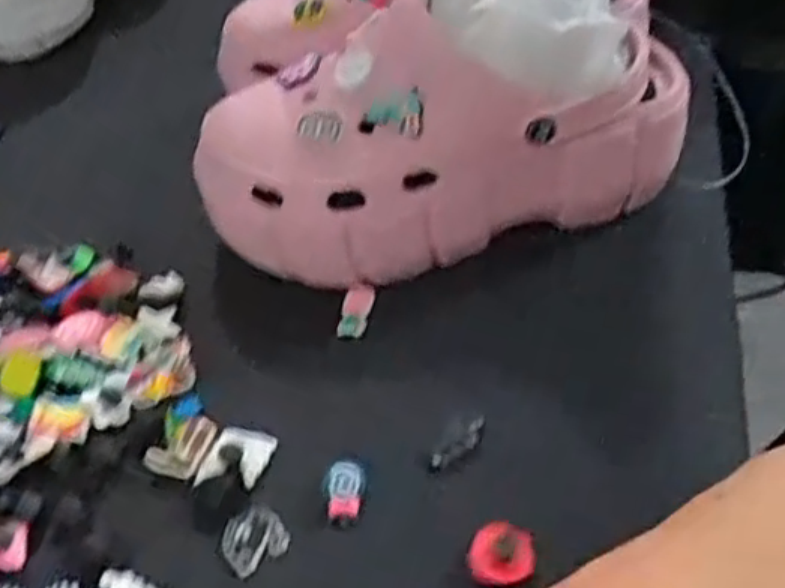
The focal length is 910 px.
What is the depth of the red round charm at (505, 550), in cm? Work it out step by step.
Opposite edges: (466, 555), (536, 555)
Real size ≈ 2.8 cm
Size in the image = 536 - 466 = 70 px
Depth = focal length * real size / size in the image = 910 * 2.8 / 70 = 36.4 cm
